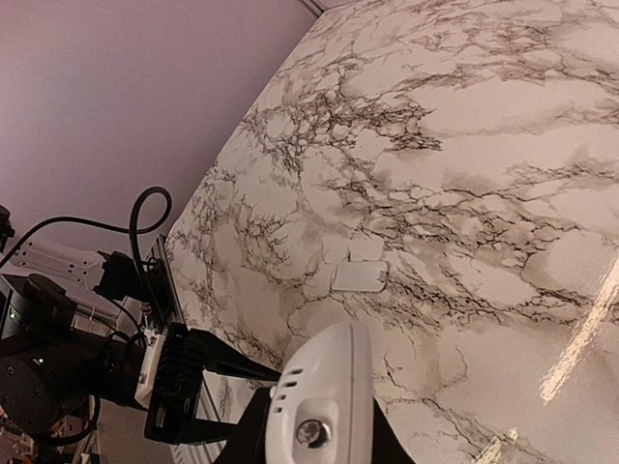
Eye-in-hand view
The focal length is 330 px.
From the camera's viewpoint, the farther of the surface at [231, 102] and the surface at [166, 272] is the surface at [231, 102].
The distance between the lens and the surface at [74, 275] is 477 millimetres.
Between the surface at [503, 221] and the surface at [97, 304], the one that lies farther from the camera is the surface at [97, 304].
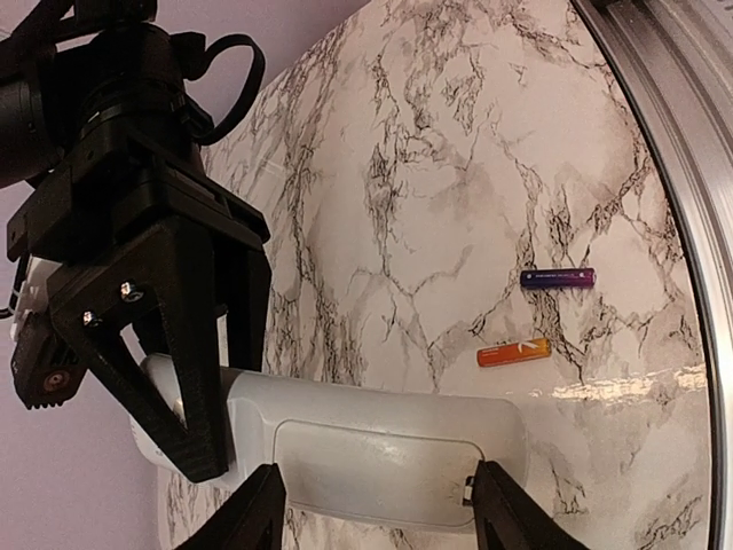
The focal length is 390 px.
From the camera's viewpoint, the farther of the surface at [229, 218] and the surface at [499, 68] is the surface at [499, 68].
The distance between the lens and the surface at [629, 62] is 192 millimetres.
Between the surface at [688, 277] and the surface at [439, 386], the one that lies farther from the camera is the surface at [439, 386].
